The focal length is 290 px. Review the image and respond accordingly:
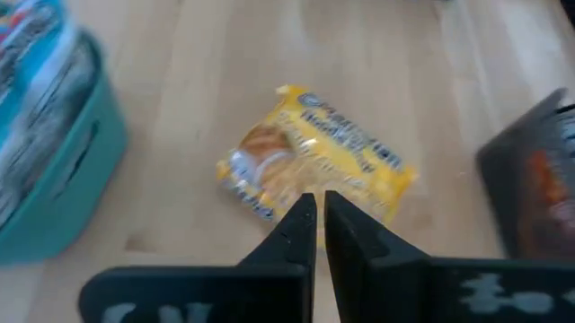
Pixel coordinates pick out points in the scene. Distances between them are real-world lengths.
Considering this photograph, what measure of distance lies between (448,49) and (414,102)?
3.85 inches

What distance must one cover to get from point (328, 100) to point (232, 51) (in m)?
0.10

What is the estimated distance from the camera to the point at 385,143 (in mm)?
271

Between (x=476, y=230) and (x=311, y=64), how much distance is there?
8.41 inches

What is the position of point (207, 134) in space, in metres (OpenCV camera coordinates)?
(-0.068, -0.023, 0.246)

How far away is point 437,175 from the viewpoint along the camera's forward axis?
0.871 ft

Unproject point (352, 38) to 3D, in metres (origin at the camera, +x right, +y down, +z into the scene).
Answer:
(0.071, -0.134, 0.319)

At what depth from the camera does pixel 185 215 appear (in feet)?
0.71

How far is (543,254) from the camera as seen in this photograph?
0.20 metres

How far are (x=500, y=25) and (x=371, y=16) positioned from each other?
0.17 metres

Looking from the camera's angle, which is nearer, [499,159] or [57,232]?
[57,232]

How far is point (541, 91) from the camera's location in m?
0.33

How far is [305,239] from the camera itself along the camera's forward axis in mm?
70

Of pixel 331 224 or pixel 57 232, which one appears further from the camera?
pixel 57 232

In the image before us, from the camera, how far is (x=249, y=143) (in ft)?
0.73

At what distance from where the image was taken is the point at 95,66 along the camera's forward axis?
0.17 metres

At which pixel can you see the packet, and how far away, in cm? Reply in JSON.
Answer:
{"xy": [314, 166], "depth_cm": 21.6}

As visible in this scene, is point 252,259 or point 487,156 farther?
point 487,156
